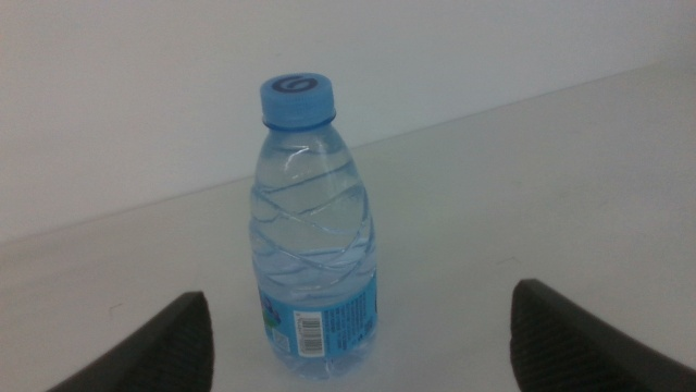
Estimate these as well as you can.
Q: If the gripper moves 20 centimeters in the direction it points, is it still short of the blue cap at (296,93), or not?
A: No
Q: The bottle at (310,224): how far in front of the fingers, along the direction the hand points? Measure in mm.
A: 107 millimeters
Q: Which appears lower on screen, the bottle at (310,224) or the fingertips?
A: The fingertips
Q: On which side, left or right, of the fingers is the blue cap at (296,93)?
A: Left
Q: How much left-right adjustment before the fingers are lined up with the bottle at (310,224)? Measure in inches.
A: Left: 0.8 inches
